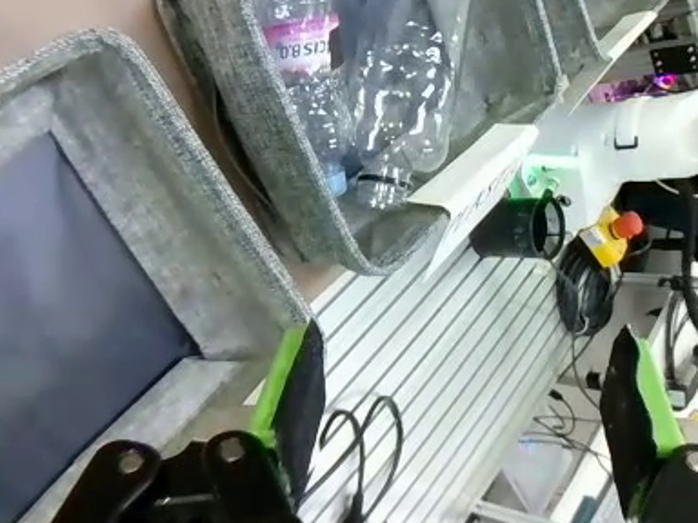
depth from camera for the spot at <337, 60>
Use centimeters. 46.1 centimeters or so.
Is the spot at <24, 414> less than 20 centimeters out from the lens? No.
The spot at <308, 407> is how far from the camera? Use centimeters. It's roughly 12.7 centimeters from the lens.
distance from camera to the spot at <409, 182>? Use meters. Maybe 0.502 meters.
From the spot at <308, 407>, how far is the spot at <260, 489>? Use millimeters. Straight line: 35 millimeters.
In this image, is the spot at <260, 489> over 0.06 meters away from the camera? Yes.
